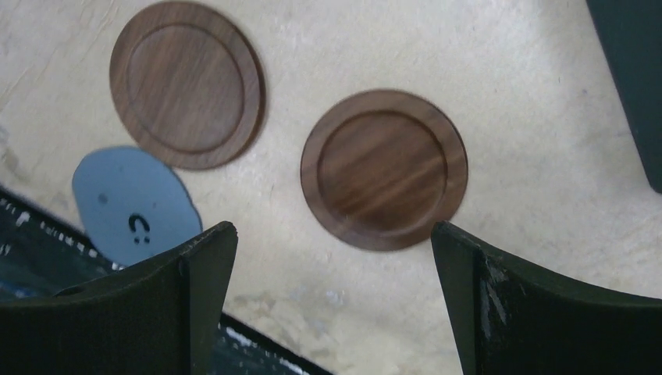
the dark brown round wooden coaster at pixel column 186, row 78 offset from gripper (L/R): 8.0 centimeters left
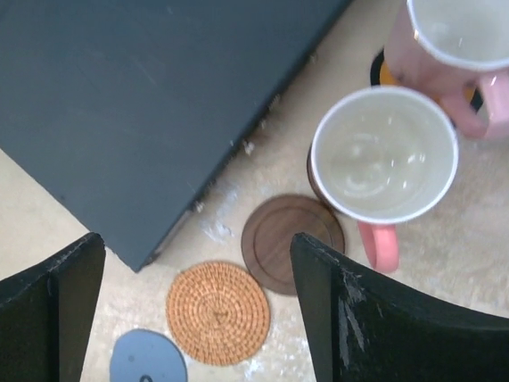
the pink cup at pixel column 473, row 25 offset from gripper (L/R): 19.1 centimeters right
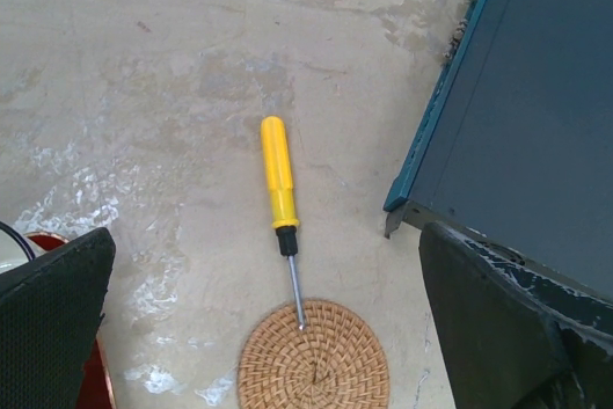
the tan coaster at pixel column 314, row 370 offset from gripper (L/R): 2.0 centimeters right
